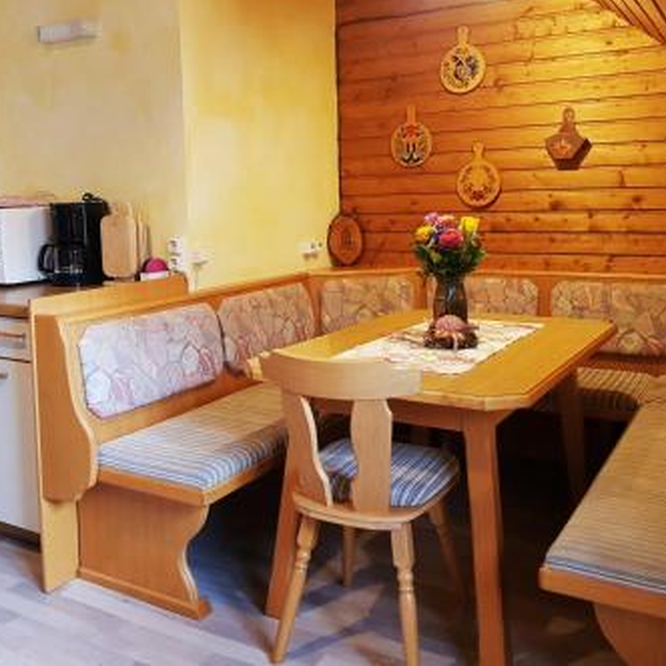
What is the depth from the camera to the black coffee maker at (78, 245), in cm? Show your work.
Edge pixels: (85, 194), (84, 286)
Real size across the view: about 36.5 cm
Apparent size = sqrt((85 - 84)^2 + (286 - 194)^2) = 92 px
Focal length: about 760 px
Distance from the camera = focal length * real size / apparent size = 760 * 36.5 / 92 = 301.5 cm
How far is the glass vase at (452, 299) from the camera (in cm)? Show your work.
Edge pixels: (460, 278), (460, 319)
Real size across the view: about 13.5 cm
Apparent size = 319 - 278 = 41 px
Distance from the camera = focal length * real size / apparent size = 760 * 13.5 / 41 = 250.2 cm
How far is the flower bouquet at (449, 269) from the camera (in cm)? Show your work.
Edge pixels: (447, 213), (447, 315)
Real size across the view: about 32.9 cm
Apparent size = 315 - 213 = 102 px
Distance from the camera = focal length * real size / apparent size = 760 * 32.9 / 102 = 245.1 cm
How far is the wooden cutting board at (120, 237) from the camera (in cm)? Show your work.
Edge pixels: (118, 203), (120, 280)
Real size across the view: about 30.0 cm
Apparent size = sqrt((120 - 118)^2 + (280 - 203)^2) = 77 px
Distance from the camera = focal length * real size / apparent size = 760 * 30.0 / 77 = 296.1 cm
